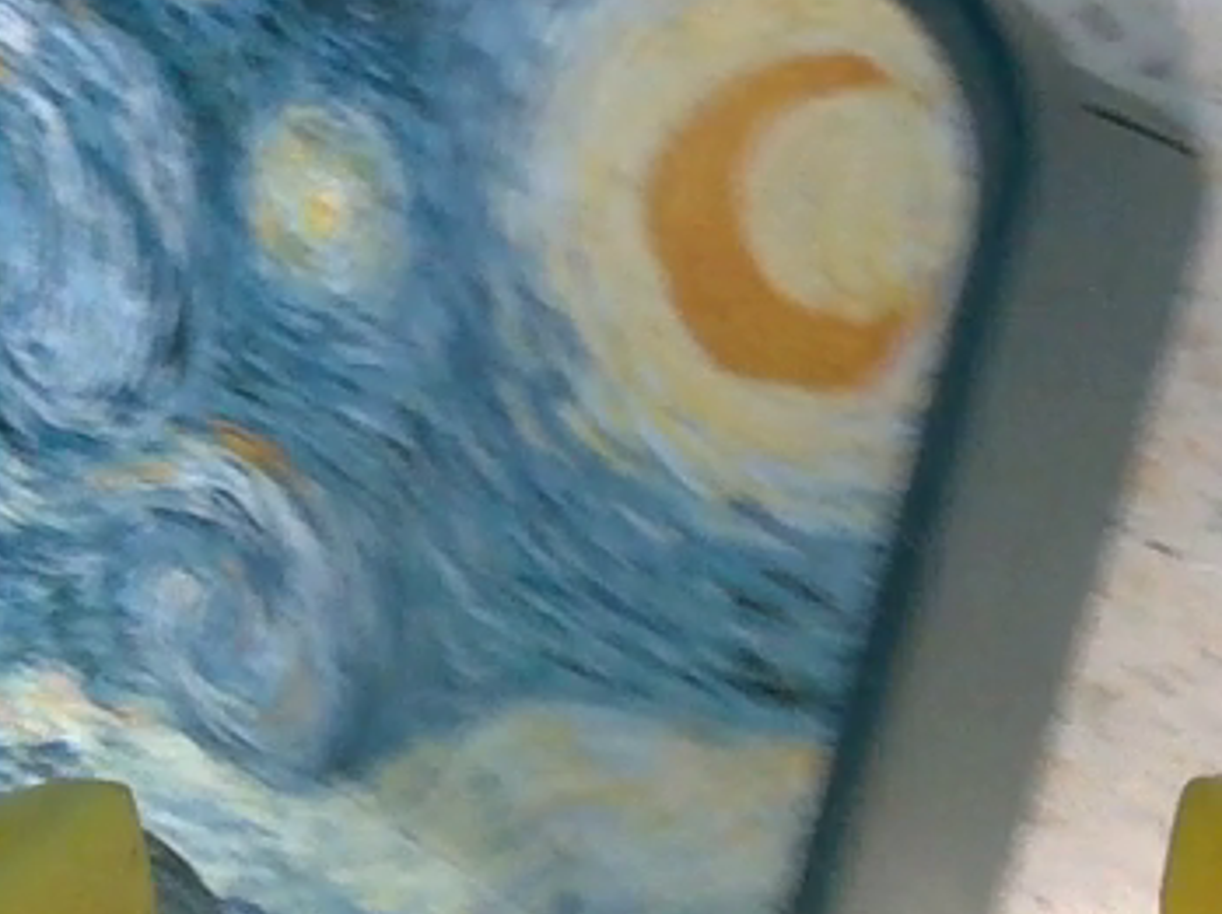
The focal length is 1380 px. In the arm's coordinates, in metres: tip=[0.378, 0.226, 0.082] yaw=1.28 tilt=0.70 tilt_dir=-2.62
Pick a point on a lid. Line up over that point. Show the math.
Lid: pixel (281, 288)
Where the gripper would land: (652, 845)
Gap right in the image ≈ -0.027 m
Gap up in the image ≈ 0.039 m
Image right, in the arm's axes = (cos(yaw), sin(yaw)) = (cos(1.28), sin(1.28)) = (0.287, 0.958)
Image up, in the arm's axes = (-sin(yaw), cos(yaw)) = (-0.958, 0.287)
Move = gap right · image right + gap up · image up = -0.027 · (0.287, 0.958) + 0.039 · (-0.958, 0.287) = (-0.045, -0.015) m
New position = tip + move = (0.378, 0.226) + (-0.045, -0.015) = (0.333, 0.211) m
Length of the move = √((-0.045)² + (-0.015)²) = 0.047 m
Already lined up (within 0.02 m)? 0.047 ≥ 0.02, so no
